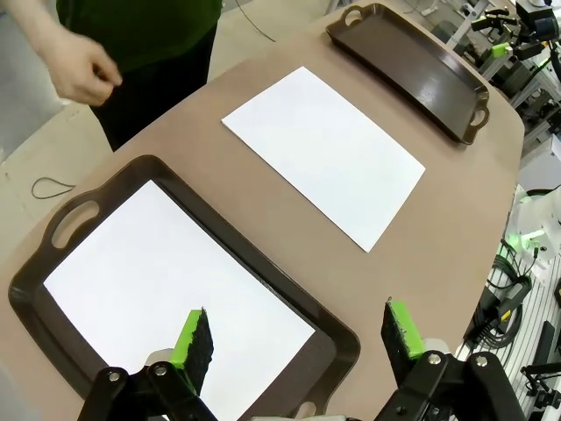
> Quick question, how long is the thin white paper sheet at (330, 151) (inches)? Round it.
12 in
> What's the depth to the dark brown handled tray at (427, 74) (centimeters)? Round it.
65 cm
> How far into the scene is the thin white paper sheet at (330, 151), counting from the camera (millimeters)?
498 mm
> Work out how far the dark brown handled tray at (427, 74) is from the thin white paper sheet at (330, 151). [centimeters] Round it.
38 cm
